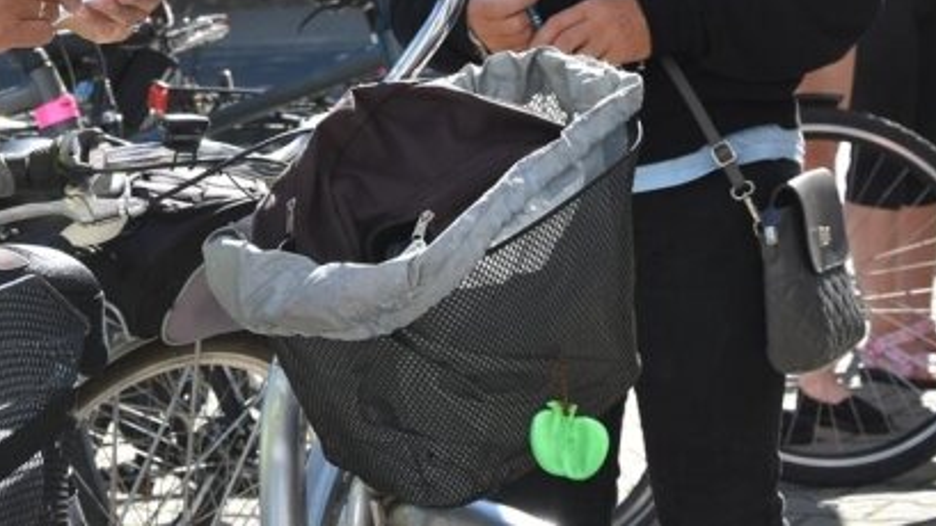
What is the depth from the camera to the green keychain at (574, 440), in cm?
247.1
